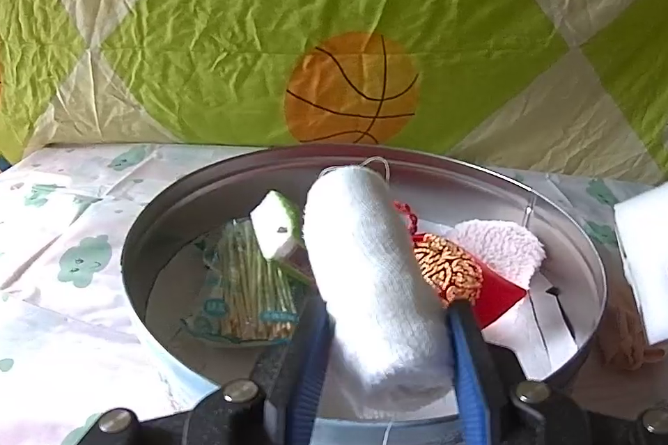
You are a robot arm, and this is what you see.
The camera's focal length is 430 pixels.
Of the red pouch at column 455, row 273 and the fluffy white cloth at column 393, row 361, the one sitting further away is the red pouch.
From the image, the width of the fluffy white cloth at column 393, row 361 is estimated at 2.9 cm.
